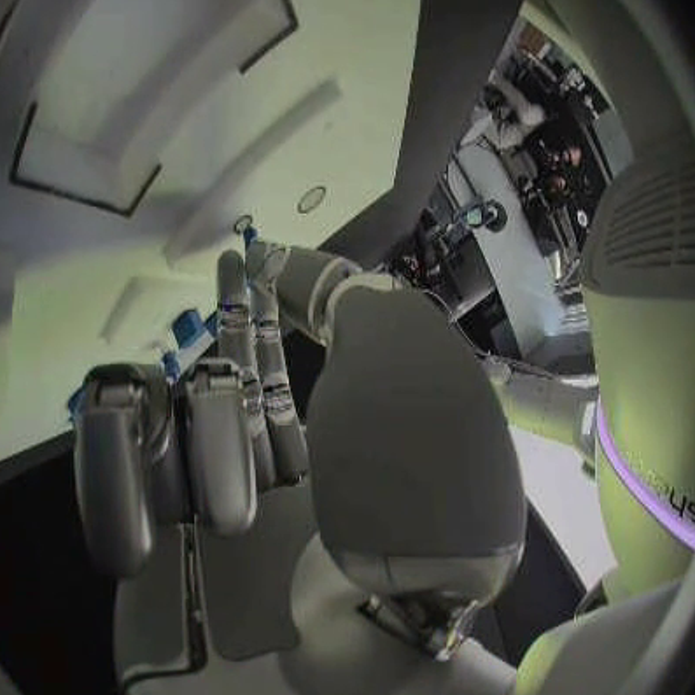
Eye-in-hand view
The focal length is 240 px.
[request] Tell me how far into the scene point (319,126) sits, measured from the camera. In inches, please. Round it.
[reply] 4in
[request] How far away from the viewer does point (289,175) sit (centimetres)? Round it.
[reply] 11cm
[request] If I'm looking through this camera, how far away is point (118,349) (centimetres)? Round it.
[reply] 12cm
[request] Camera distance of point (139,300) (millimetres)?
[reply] 104mm
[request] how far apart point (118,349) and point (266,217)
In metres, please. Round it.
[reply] 0.14m
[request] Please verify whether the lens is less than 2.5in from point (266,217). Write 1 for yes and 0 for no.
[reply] 0
